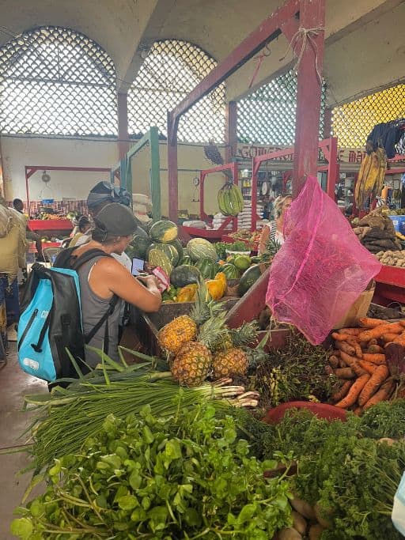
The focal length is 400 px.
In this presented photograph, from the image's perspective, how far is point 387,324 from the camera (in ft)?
7.35

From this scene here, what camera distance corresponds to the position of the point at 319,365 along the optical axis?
6.42 ft

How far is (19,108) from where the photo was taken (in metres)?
11.6

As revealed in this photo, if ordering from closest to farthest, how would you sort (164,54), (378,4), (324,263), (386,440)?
(386,440), (324,263), (378,4), (164,54)

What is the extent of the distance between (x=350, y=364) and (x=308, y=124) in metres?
1.52

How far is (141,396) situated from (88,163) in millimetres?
11856

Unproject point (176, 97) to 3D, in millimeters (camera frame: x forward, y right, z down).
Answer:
(12969, -870, -5660)

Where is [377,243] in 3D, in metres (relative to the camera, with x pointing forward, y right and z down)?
(5.15, 2.28, -0.34)

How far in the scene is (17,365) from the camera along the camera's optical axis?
4.67 meters

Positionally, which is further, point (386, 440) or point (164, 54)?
point (164, 54)

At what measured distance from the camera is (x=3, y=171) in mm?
11648

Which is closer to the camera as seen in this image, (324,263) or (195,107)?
(324,263)

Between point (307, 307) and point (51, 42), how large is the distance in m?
13.0

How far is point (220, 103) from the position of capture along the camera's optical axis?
13.3 metres

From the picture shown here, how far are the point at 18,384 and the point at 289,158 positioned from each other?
430 inches

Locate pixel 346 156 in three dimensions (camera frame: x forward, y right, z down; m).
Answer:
(13.80, 5.01, -3.98)

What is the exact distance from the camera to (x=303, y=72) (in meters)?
2.48

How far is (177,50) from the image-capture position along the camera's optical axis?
1273cm

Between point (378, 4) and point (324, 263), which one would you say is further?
point (378, 4)

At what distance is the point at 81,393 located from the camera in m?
1.69

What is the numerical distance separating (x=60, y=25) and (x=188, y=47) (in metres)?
3.90

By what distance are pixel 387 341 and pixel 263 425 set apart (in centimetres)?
103

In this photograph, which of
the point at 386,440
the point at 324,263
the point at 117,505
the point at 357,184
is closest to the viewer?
the point at 117,505
